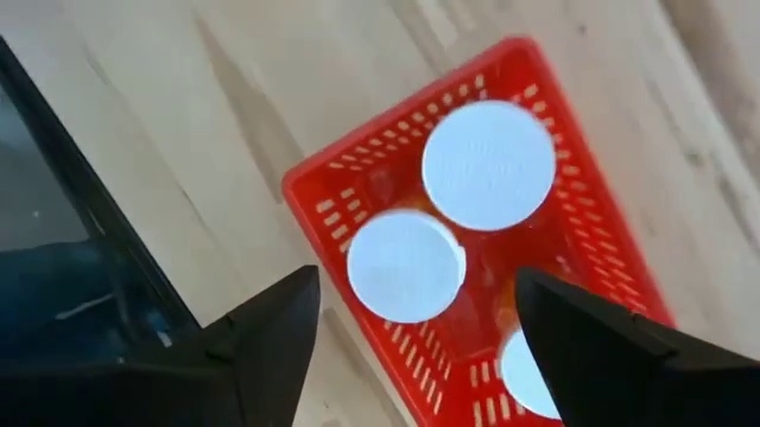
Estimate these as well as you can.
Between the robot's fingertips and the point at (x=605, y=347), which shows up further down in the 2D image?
The point at (x=605, y=347) is further down in the 2D image.
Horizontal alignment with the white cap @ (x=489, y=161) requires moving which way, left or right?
Going by the photo, right.
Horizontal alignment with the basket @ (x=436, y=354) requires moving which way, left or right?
Going by the photo, right.
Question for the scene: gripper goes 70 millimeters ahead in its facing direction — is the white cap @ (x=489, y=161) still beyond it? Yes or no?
no
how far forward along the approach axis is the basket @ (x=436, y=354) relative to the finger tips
About 75 millimeters.
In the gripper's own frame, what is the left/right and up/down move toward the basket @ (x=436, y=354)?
Shift 17 millimeters right and 90 millimeters down.
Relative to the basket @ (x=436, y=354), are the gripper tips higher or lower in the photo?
The gripper tips are higher in the photo.
